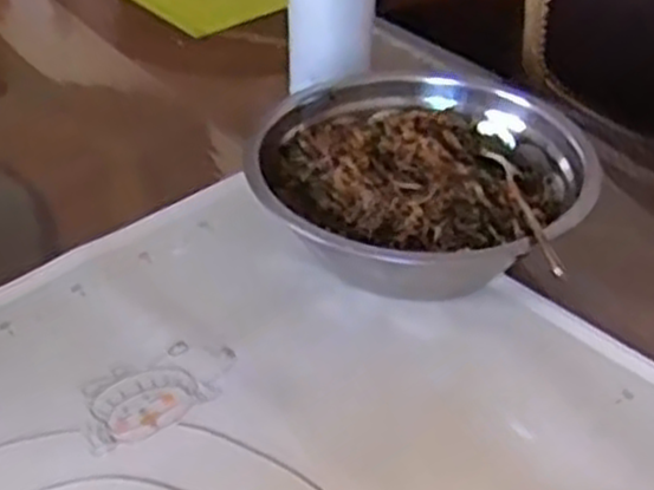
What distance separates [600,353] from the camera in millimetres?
516

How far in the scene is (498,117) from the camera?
0.62 metres

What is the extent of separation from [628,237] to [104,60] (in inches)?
17.95

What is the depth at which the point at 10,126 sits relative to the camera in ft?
2.32

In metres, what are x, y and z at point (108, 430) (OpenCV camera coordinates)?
(-0.114, 0.097, 0.468)

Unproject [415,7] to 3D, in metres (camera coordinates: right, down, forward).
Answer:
(0.119, -0.317, 1.273)

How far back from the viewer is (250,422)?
469 mm

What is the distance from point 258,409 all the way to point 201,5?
1.673 ft

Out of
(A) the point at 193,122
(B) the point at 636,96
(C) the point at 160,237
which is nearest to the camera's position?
(C) the point at 160,237

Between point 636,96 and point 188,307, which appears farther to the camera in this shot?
point 636,96

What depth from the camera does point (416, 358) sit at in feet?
1.67

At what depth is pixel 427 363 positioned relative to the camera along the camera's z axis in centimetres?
50.6

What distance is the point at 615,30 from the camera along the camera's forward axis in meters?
1.26

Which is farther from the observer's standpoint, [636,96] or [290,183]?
[636,96]

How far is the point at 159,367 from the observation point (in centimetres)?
50.2

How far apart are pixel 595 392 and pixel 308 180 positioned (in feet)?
0.68

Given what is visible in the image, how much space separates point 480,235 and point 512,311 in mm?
60

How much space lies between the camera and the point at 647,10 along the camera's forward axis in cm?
120.7

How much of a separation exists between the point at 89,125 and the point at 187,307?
0.744 ft

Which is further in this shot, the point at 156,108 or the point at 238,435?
the point at 156,108

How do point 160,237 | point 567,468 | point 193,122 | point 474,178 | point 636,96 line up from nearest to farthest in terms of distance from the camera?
point 567,468, point 474,178, point 160,237, point 193,122, point 636,96

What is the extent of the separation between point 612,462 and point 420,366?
0.11m

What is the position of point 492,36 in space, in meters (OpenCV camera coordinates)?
(0.222, -0.278, 1.264)
